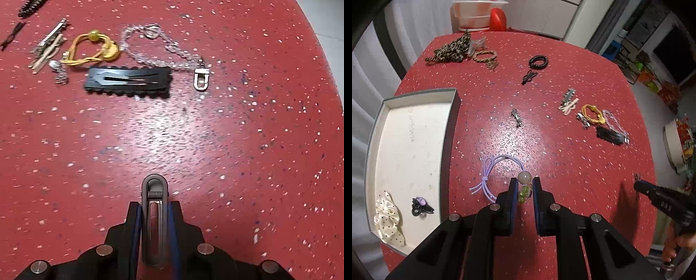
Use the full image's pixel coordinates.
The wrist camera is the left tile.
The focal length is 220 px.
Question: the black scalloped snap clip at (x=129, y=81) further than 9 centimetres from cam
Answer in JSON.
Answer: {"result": true}

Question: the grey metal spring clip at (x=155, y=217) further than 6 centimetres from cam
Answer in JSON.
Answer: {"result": true}

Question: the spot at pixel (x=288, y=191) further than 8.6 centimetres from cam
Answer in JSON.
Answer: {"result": true}

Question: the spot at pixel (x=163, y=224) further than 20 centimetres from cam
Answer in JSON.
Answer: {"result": false}

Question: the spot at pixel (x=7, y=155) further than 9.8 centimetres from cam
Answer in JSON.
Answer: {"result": true}

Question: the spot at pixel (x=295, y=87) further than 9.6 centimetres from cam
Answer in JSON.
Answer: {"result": true}

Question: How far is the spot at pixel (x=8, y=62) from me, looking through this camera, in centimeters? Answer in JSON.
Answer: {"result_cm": 21.3}

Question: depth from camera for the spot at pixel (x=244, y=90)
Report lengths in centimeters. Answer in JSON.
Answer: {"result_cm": 18.5}

